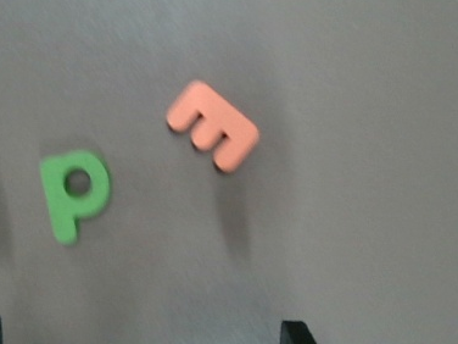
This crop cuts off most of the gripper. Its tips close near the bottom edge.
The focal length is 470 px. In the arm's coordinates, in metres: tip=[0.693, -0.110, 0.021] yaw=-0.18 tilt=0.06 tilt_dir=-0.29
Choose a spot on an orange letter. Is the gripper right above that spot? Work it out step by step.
Orange letter: pixel (221, 121)
Spot straight below the gripper: (142, 314)
Gap right in the picture: about 0.030 m
Gap up in the picture: about 0.076 m
Picture right, in the arm's axes = (cos(yaw), sin(yaw)) = (cos(-0.18), sin(-0.18)) = (0.984, -0.179)
Picture up, in the arm's axes = (-sin(yaw), cos(yaw)) = (0.179, 0.984)
Move = gap right * picture right + gap up * picture up = 0.030 * (0.984, -0.179) + 0.076 * (0.179, 0.984) = (0.043, 0.069) m
New position = tip + move = (0.693, -0.110) + (0.043, 0.069) = (0.736, -0.041) m
Length of the move = sqrt(0.043^2 + 0.069^2) = 0.081 m
Lined up (within 0.02 m)? 0.081 >= 0.02, so no
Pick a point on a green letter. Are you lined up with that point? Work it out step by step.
Green letter: pixel (66, 206)
Spot straight below the gripper: (142, 314)
Gap right in the picture: about -0.028 m
Gap up in the picture: about 0.046 m
Picture right, in the arm's axes = (cos(yaw), sin(yaw)) = (cos(-0.18), sin(-0.18)) = (0.984, -0.179)
Picture up, in the arm's axes = (-sin(yaw), cos(yaw)) = (0.179, 0.984)
Move = gap right * picture right + gap up * picture up = -0.028 * (0.984, -0.179) + 0.046 * (0.179, 0.984) = (-0.019, 0.050) m
New position = tip + move = (0.693, -0.110) + (-0.019, 0.050) = (0.674, -0.060) m
Length of the move = sqrt((-0.019)^2 + 0.050^2) = 0.053 m
Lined up (within 0.02 m)? 0.053 >= 0.02, so no
